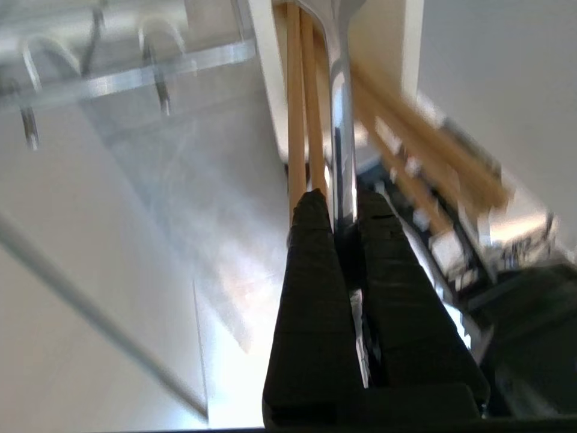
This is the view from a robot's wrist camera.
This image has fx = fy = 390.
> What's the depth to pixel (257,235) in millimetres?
1071 mm
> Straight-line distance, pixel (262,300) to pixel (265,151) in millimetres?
580 mm
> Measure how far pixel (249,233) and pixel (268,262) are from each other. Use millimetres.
144 mm
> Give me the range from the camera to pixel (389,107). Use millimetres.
207 mm
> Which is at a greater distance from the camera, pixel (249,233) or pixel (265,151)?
pixel (249,233)
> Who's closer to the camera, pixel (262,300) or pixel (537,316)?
pixel (537,316)
